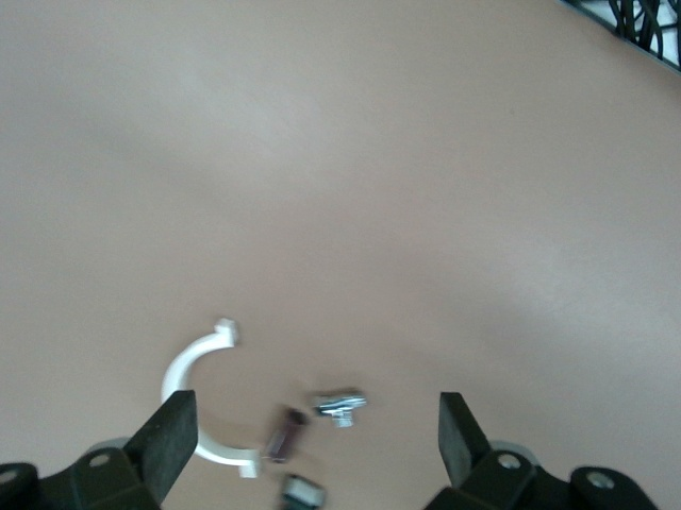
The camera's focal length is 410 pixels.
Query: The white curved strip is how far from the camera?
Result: The camera is 19.4 inches from the white curved strip.
